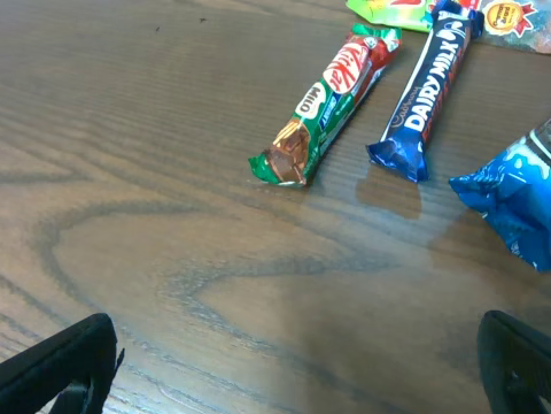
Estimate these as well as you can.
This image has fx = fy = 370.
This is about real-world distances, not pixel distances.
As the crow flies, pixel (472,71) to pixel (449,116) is 0.04 meters.
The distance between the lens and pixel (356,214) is 0.21 meters.
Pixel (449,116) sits 0.23 meters from the camera.
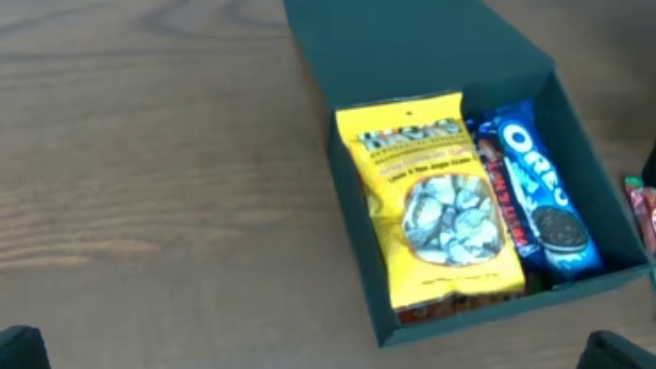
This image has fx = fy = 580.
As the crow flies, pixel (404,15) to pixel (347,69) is 0.12 meters.
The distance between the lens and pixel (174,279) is 0.49 meters.
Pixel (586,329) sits 0.49 meters from the camera.
